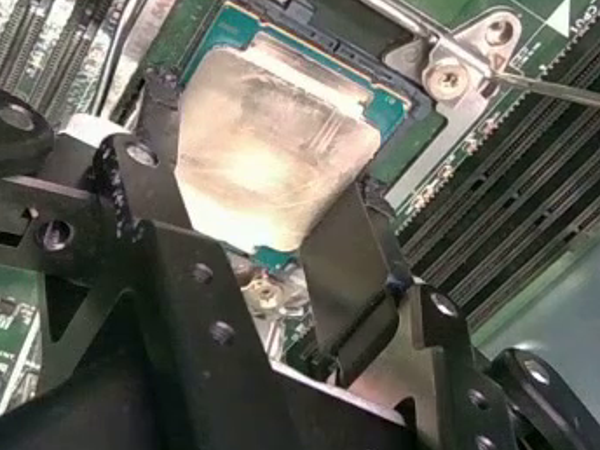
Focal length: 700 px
Depth to pixel (128, 375), please. approx. 74 millimeters
Depth to pixel (503, 6), please. approx. 144 millimeters
Depth to pixel (389, 382), please. approx. 110 millimeters
Depth to pixel (489, 381), please. approx. 106 millimeters
Depth to pixel (318, 388), please. approx. 91 millimeters
Depth to pixel (511, 61), please. approx. 152 millimeters
